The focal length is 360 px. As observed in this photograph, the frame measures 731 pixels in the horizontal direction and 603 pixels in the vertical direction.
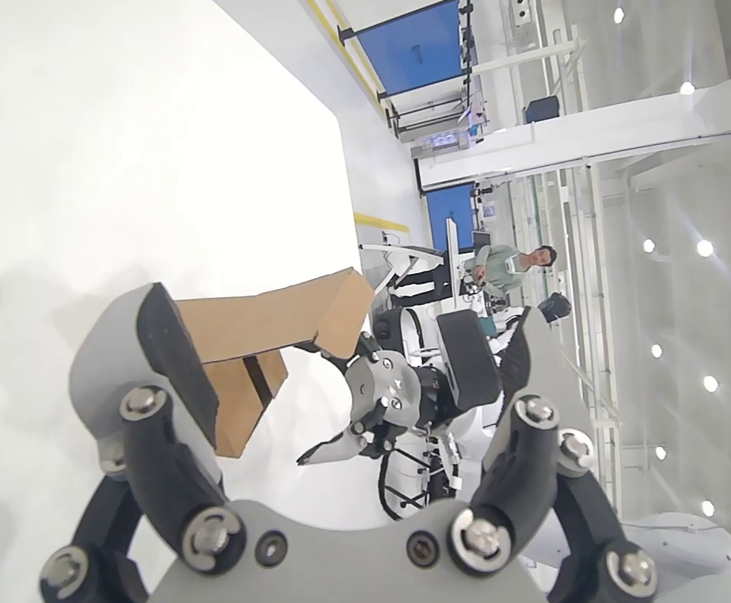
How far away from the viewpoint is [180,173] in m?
0.32

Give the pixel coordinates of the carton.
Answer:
(266, 333)

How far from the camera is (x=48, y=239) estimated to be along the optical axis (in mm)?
208

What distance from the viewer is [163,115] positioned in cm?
30.8

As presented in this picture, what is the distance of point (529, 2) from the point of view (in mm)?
4602

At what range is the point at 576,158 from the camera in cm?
464.4

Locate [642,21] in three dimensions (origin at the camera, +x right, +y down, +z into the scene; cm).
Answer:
(348.6, -352.6, 426.1)

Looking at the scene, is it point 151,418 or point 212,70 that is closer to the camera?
point 151,418

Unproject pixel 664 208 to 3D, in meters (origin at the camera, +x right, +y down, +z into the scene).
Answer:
(4.158, -1.293, 4.983)

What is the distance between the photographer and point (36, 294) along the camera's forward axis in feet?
0.65

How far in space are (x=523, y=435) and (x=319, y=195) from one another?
614mm

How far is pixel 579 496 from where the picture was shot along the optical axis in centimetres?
7.8

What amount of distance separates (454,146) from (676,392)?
4835mm

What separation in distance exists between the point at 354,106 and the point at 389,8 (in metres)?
0.81

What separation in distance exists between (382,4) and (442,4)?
0.47 meters

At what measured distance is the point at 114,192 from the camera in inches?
10.02

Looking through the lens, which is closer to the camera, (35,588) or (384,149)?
(35,588)

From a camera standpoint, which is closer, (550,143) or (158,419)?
(158,419)
